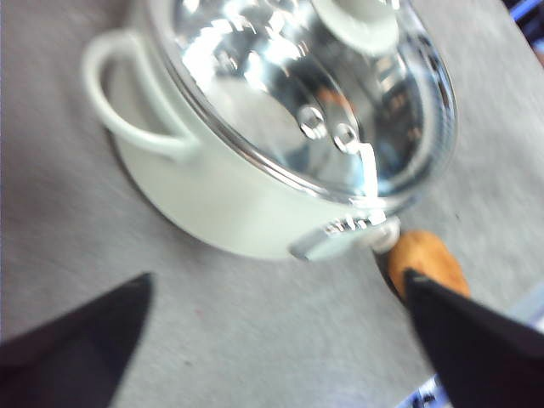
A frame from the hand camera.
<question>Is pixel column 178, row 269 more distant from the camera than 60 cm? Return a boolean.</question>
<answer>false</answer>
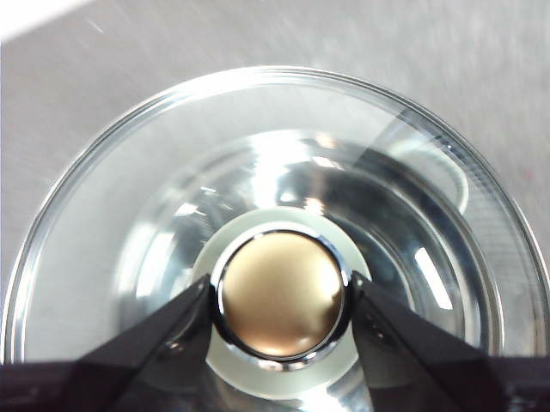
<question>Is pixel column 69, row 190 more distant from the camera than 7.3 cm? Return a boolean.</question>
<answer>true</answer>
